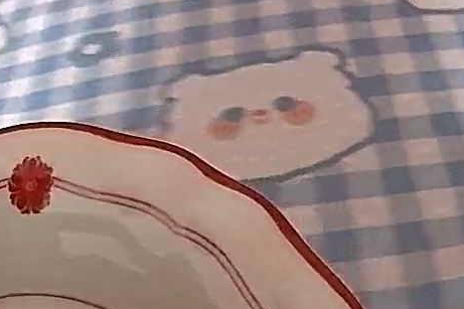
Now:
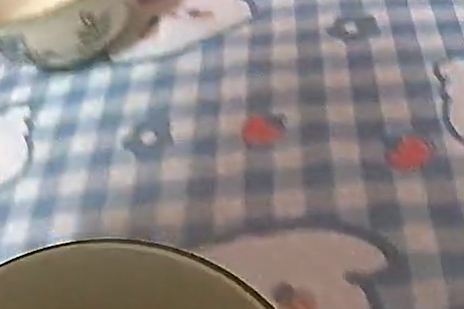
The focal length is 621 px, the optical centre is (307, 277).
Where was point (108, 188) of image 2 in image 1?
out of view
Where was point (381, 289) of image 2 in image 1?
out of view
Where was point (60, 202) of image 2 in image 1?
out of view
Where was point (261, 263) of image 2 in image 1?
out of view
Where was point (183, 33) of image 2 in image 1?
out of view
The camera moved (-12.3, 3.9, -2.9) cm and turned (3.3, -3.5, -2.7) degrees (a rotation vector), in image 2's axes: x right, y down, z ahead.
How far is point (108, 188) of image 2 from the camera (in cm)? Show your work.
In image 1: out of view, so can't triangulate
Depth by eye ≈ 31.1 cm
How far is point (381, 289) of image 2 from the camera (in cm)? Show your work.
In image 1: out of view, so can't triangulate
Depth by eye ≈ 26.6 cm
